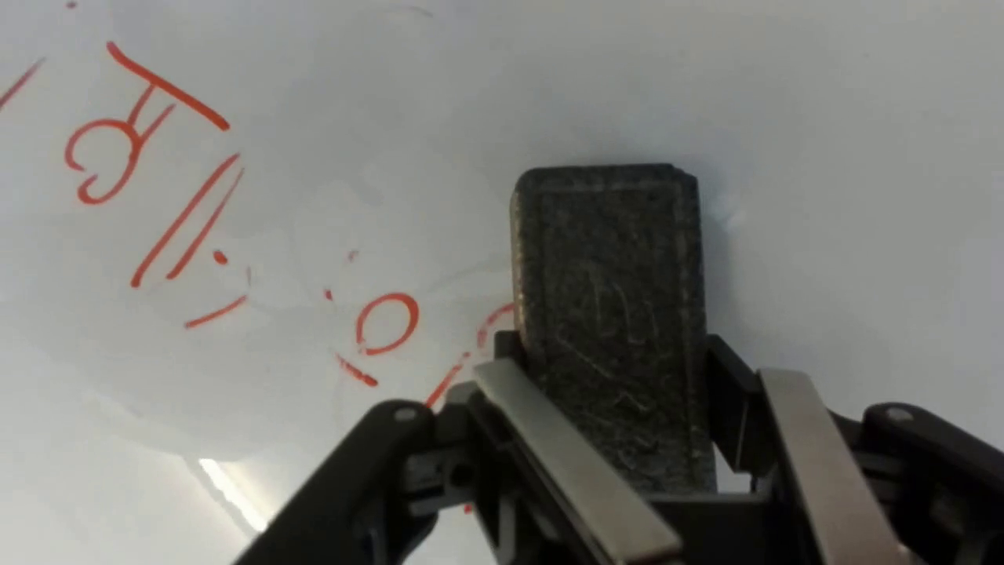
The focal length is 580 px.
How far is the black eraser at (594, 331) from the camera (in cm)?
15.1
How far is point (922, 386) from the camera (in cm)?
17.1
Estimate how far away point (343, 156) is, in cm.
18.6
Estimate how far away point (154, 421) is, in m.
0.189
